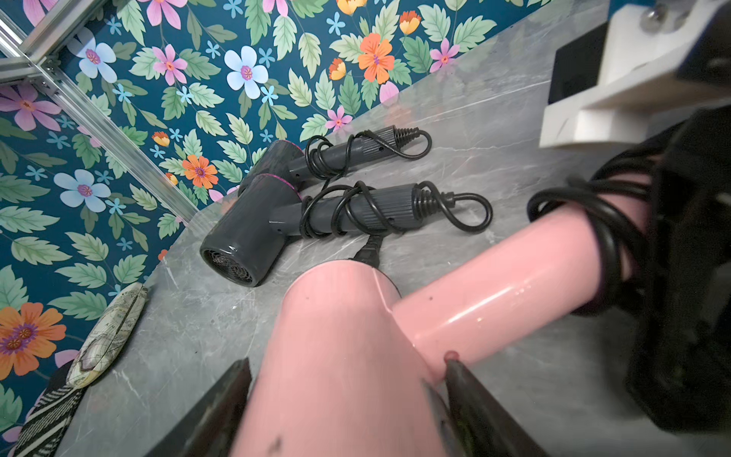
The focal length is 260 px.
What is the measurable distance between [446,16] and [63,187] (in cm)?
79.9

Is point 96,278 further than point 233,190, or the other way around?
point 233,190

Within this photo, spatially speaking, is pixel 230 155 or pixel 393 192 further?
pixel 230 155

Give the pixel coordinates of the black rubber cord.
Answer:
(608,229)

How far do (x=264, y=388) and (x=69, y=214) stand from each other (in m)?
0.664

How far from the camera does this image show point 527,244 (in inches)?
3.98

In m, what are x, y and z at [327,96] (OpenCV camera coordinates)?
(-0.057, -0.274, 0.559)

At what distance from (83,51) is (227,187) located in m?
0.350

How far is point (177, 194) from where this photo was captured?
0.681m

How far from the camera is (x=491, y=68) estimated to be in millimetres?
360

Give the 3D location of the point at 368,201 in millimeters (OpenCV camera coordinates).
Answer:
(13, -23, 221)

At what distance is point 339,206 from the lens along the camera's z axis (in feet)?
0.775

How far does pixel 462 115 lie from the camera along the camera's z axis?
1.024 feet

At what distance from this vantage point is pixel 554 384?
11.2 cm

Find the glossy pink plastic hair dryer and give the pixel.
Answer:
(355, 324)

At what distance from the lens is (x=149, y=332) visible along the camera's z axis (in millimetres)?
340

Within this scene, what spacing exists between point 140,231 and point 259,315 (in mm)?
533

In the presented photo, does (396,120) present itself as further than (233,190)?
No

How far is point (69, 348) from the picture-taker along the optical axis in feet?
1.382
